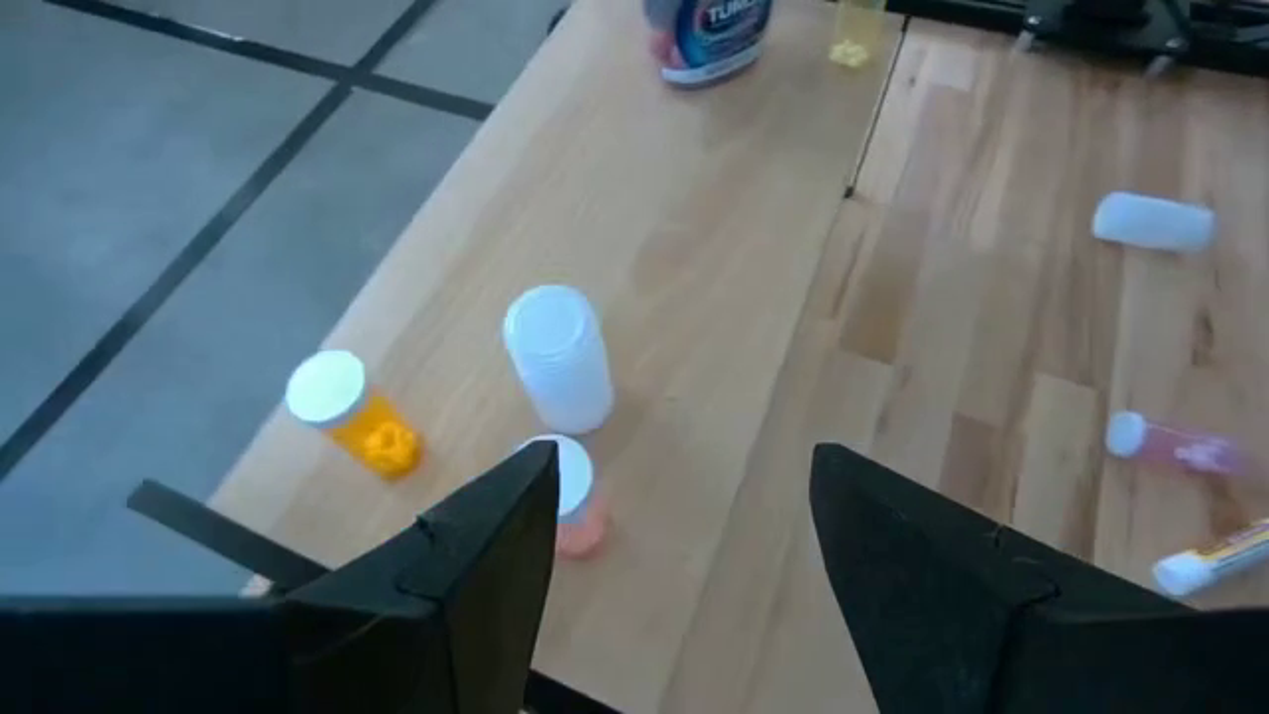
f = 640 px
Q: Scanning the image like a line of English text, which would you come to first, the pink bottle at <1143, 439> or the white bottle at <552, 338>?
A: the white bottle
Q: In the camera image, which one lacks the other on its right side: the pink bottle at <1143, 439> or the white bottle at <552, 338>?
A: the pink bottle
Q: If the two objects were actually the same size, which would look smaller in the image, the pink bottle at <1143, 439> or the white bottle at <552, 338>?
A: the pink bottle
Q: For the pink bottle at <1143, 439> and the white bottle at <552, 338> to be equally far from the camera by moving only the pink bottle at <1143, 439>, should the pink bottle at <1143, 439> go away from the camera or toward the camera?
A: toward the camera
